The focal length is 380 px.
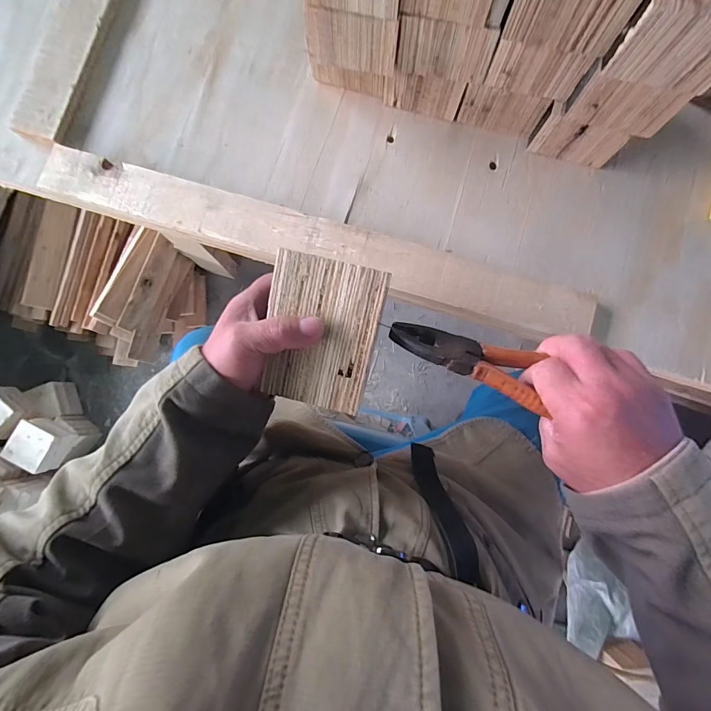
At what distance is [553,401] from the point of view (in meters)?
0.270

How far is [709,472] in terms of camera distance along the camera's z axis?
24.5cm

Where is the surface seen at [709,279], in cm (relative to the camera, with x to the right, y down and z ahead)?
(40.8, -8.7, 43.5)

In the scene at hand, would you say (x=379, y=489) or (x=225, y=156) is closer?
(x=379, y=489)

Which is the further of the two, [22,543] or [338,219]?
[338,219]

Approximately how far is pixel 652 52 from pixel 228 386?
43.6cm

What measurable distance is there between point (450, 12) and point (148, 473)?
1.522ft

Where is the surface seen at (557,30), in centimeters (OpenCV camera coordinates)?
(17.4, -27.9, 32.5)

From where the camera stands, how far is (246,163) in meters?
0.461

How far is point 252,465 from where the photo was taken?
42.5 cm

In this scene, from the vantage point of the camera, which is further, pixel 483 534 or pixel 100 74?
pixel 100 74

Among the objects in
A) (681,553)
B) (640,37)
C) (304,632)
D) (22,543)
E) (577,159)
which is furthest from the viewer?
(577,159)

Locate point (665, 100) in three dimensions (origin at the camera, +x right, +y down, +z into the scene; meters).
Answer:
(0.284, -0.234, 0.347)

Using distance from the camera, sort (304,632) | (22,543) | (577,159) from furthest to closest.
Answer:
(577,159), (22,543), (304,632)

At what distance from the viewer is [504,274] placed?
427mm

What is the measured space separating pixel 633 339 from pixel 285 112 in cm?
49.5

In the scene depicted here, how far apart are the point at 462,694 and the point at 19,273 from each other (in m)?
1.444

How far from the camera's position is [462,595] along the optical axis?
19.2cm

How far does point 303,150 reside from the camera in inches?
18.20

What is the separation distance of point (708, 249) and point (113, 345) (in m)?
1.205

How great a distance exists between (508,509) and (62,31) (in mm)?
792

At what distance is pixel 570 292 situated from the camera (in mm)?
422

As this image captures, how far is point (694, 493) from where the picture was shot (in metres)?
0.232
